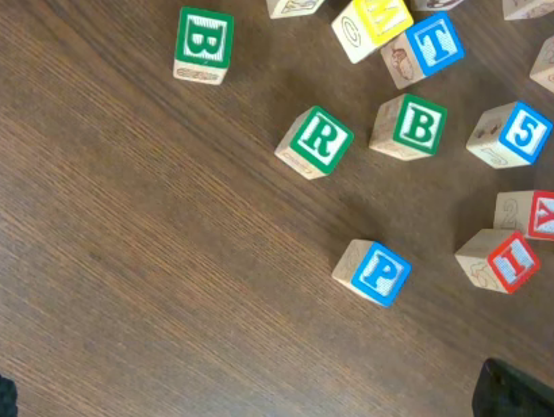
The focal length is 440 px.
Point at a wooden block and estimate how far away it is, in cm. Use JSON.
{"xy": [496, 259], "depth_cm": 27.7}
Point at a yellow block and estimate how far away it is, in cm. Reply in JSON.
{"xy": [376, 14], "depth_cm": 25.6}
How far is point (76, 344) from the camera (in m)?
0.270
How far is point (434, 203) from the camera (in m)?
0.302
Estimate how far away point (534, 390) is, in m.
0.074
